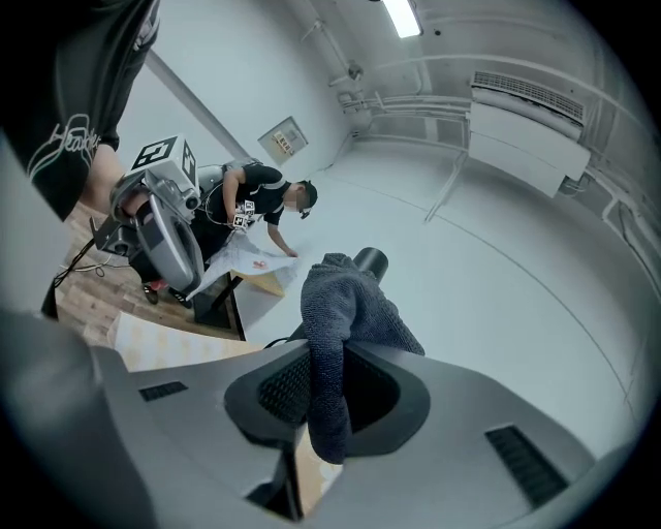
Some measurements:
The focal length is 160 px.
> what is distance of the dark blue cloth at [345, 305] to the camera
Spell it out.
Ten centimetres.
> How much distance separates the camera from the point at [277, 363]? Spell it out.
Seven centimetres.
> Tell me how far into the scene the point at [383, 173] sits, measured from the camera. Spell it out.
One hundred sixty-three centimetres.
> depth from camera for the point at [279, 305]
Spell it out.
One hundred forty-one centimetres.
> distance from the dark blue cloth at [345, 305] to the point at [399, 299]? Spell it out.
One hundred two centimetres.
